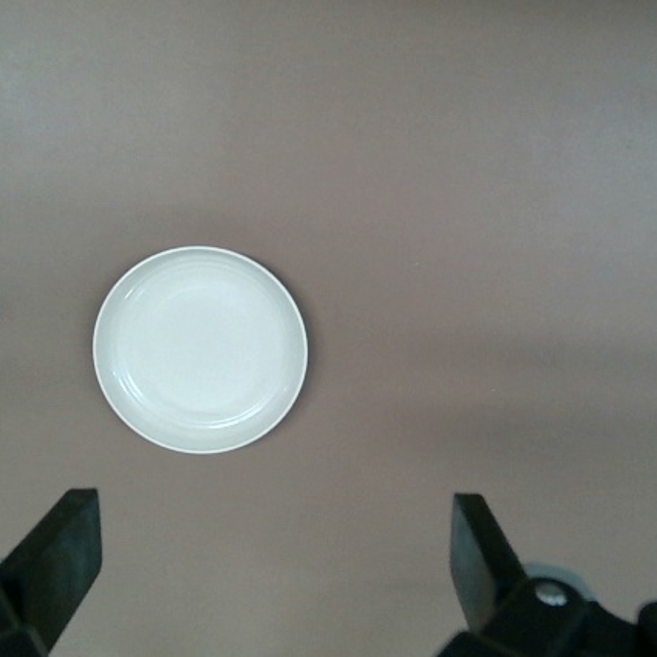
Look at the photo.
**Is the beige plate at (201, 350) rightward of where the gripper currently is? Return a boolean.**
False

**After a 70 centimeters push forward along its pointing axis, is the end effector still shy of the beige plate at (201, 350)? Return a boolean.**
False

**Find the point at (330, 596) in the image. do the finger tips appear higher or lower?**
Higher

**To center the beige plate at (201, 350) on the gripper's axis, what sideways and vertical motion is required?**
Left: 9.9 centimeters, then down: 4.7 centimeters

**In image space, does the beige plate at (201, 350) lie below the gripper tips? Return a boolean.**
False

